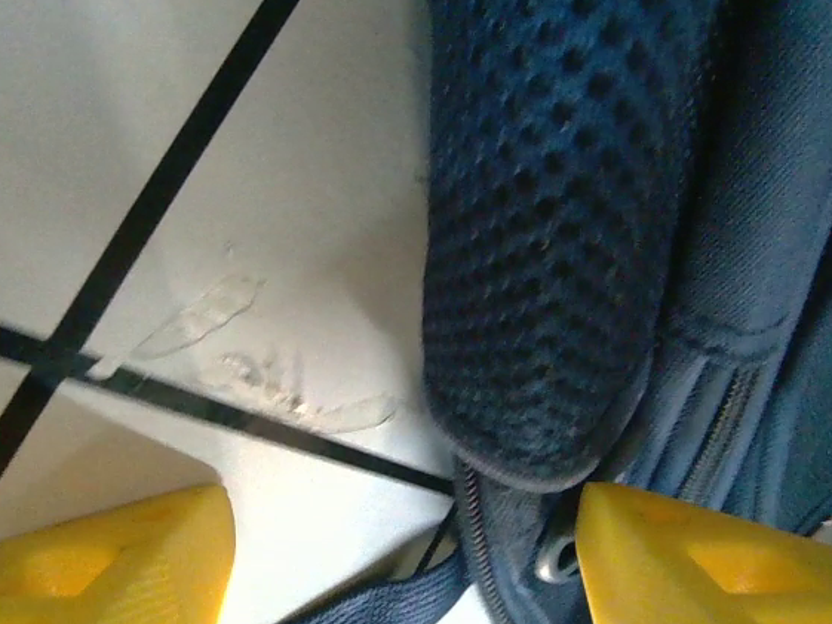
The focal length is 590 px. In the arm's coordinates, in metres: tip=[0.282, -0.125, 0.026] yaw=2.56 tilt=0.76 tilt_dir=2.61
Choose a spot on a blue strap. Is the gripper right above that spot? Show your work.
Blue strap: at (364, 623)
Spot straight below the gripper: (336, 461)
Error right in the picture ≈ 0.002 m
Error up in the picture ≈ -0.044 m
Picture right, in the arm's axes = (cos(yaw), sin(yaw)) = (cos(2.56), sin(2.56)) = (-0.836, 0.549)
Picture up, in the arm's axes = (-sin(yaw), cos(yaw)) = (-0.549, -0.836)
Move = error right * picture right + error up * picture up = 0.002 * (-0.836, 0.549) + (-0.044) * (-0.549, -0.836) = (0.022, 0.038) m
New position = tip + move = (0.282, -0.125) + (0.022, 0.038) = (0.304, -0.087) m
Length of the move = sqrt(0.022^2 + 0.038^2) = 0.044 m
Lined up (within 0.02 m)? 0.044 >= 0.02, so no
